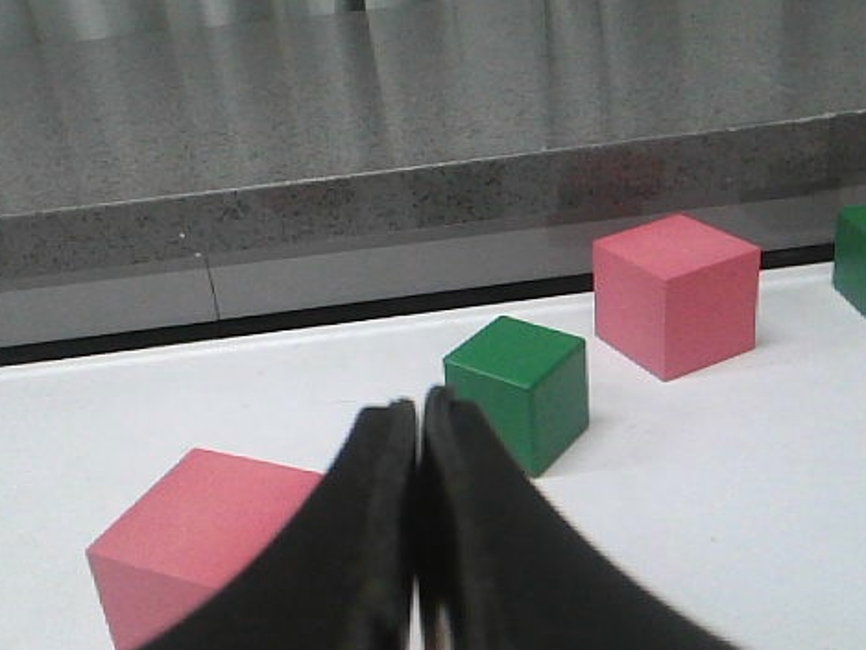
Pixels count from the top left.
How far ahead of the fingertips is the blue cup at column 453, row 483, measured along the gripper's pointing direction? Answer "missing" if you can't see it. missing
